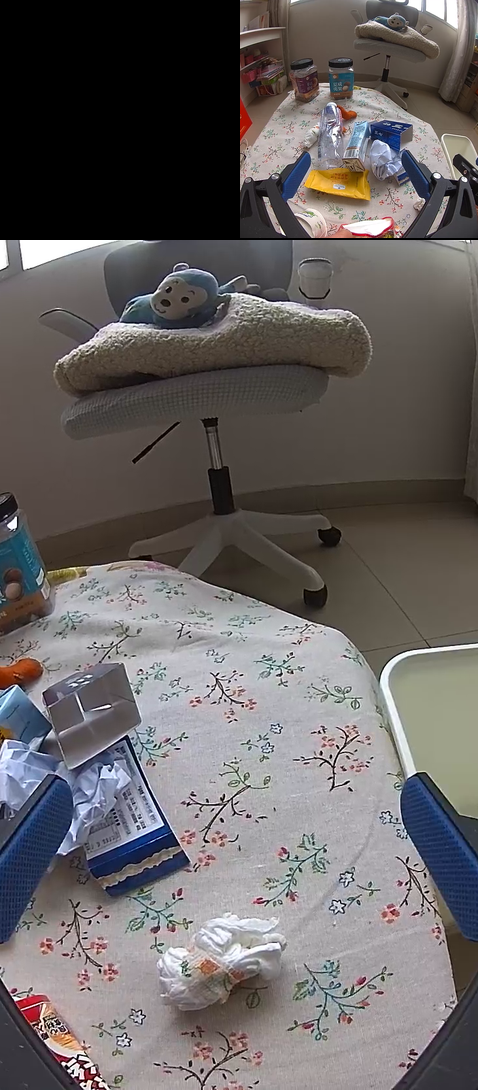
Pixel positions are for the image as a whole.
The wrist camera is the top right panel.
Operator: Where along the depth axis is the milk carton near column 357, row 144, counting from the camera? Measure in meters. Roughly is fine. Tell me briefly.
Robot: 0.22 m, roughly.
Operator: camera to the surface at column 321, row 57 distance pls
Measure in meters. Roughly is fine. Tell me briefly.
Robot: Approximately 1.10 m.
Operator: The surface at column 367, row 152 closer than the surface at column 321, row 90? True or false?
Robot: True
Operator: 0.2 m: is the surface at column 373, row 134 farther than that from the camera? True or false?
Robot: True
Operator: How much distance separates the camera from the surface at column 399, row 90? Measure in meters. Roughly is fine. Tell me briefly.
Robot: 1.03 m.
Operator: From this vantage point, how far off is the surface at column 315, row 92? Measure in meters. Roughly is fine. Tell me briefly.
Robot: It's roughly 0.45 m from the lens.
